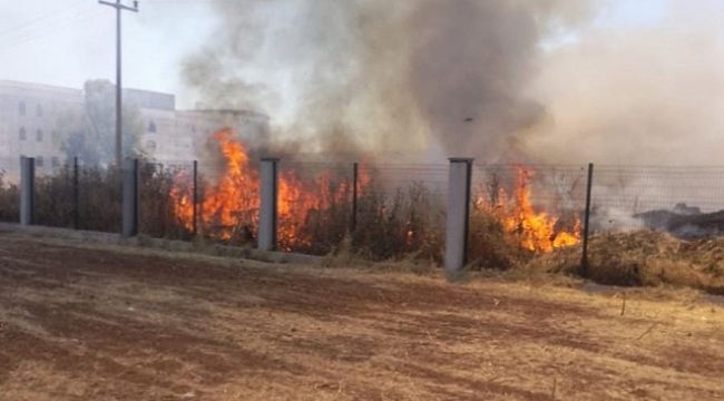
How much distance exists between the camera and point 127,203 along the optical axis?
16.8m

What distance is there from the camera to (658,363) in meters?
5.89

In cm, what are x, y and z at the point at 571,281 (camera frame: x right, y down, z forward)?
(306, 118, 1034)

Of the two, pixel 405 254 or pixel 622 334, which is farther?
pixel 405 254

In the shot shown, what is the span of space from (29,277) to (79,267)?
1.29m

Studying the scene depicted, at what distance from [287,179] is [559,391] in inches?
419

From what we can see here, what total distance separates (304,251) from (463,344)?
757 cm

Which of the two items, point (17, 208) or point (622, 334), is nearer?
point (622, 334)

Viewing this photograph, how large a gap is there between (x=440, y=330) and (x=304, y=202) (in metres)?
7.79

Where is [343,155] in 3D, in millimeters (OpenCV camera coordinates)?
(-519, -1274, 20031)

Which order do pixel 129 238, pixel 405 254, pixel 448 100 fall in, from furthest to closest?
pixel 448 100
pixel 129 238
pixel 405 254

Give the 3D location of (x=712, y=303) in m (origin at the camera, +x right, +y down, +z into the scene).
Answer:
(4.41, 1.30, 8.94)

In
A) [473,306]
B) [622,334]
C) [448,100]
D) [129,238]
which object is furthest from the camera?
[448,100]

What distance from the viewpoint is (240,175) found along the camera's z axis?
651 inches

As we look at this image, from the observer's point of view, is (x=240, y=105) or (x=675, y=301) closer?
(x=675, y=301)

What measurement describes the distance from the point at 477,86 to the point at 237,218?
25.4ft

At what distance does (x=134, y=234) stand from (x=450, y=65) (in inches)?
370

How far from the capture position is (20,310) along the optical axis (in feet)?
25.8

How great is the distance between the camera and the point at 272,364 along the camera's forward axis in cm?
566

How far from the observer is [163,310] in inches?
314

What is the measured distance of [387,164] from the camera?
1775cm

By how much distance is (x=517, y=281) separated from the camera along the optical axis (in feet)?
34.6

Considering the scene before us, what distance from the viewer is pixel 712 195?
14898mm
